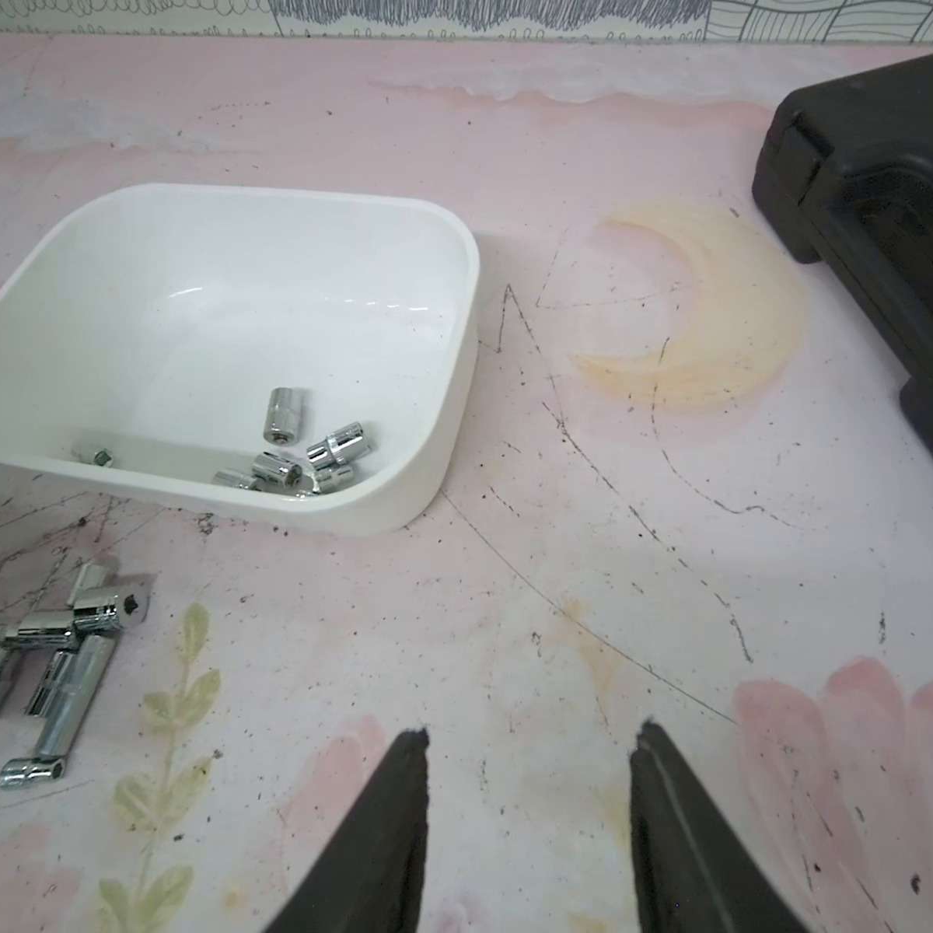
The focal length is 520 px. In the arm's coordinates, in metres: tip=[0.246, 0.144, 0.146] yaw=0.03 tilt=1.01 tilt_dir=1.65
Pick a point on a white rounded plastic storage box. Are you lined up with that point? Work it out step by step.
White rounded plastic storage box: at (205, 193)
Where the gripper would land if it went straight down: (549, 779)
Error right in the image ≈ -0.184 m
Error up in the image ≈ 0.260 m
Image right, in the arm's axes = (cos(yaw), sin(yaw)) = (cos(0.03), sin(0.03)) = (1.000, 0.030)
Image up, in the arm's axes = (-sin(yaw), cos(yaw)) = (-0.030, 1.000)
Move = error right × image right + error up × image up = -0.184 × (1.000, 0.030) + 0.260 × (-0.030, 1.000) = (-0.192, 0.254) m
Goal = tip + move = (0.246, 0.144) + (-0.192, 0.254) = (0.054, 0.398) m
Length of the move = √((-0.192)² + 0.254²) = 0.318 m
Lined up (within 0.02 m)? 0.318 ≥ 0.02, so no
